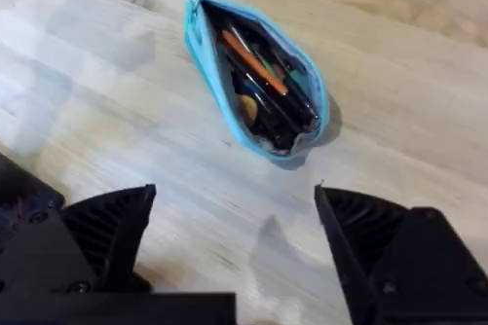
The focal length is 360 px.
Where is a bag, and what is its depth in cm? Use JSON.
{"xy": [260, 73], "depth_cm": 39.3}
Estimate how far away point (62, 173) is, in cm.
50.5
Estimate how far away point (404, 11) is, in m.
0.406
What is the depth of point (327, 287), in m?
0.383
